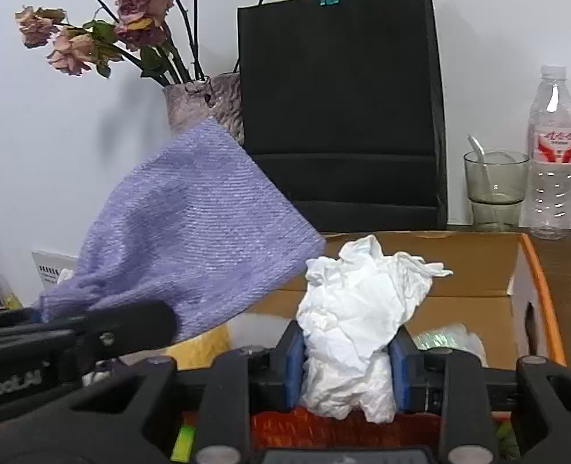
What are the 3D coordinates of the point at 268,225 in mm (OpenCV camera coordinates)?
(-8, -3, 210)

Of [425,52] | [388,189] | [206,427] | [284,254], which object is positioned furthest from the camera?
[388,189]

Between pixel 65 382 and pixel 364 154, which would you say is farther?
pixel 364 154

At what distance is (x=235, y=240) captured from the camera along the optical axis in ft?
0.675

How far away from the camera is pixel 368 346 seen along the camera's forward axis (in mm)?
122

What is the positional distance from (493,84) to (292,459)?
0.559 m

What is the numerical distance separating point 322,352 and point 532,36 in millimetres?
522

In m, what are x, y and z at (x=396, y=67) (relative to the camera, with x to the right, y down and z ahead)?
(0.119, -0.183, 0.438)

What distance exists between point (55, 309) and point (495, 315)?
0.357 meters

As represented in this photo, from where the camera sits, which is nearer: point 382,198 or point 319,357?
point 319,357

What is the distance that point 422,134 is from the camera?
449 millimetres

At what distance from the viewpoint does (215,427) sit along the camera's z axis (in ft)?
0.216

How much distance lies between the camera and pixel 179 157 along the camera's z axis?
218 mm

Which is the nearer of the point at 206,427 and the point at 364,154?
the point at 206,427

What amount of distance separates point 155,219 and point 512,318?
0.321 m

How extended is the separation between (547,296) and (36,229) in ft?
4.324

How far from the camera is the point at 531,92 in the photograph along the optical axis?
47.1cm

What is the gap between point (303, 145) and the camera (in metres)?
0.531

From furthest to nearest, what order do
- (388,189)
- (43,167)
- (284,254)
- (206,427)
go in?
(43,167) > (388,189) > (284,254) > (206,427)

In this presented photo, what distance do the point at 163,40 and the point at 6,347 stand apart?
517mm

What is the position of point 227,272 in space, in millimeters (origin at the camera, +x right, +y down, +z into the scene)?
(-27, 19, 198)

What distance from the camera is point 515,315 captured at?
1.116ft

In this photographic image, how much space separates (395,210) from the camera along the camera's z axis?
501 millimetres
